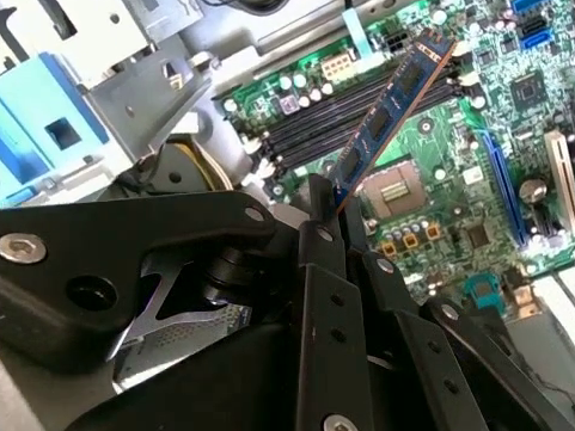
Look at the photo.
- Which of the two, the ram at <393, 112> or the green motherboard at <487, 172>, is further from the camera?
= green motherboard
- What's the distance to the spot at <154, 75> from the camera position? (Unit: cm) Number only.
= 25.8
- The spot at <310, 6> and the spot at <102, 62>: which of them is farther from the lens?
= spot at <310, 6>
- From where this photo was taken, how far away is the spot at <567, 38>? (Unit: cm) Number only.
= 29.9
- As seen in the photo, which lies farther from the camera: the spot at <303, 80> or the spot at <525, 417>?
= spot at <303, 80>
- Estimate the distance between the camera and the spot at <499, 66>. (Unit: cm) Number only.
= 31.1
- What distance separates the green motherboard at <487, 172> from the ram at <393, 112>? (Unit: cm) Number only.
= 24.2
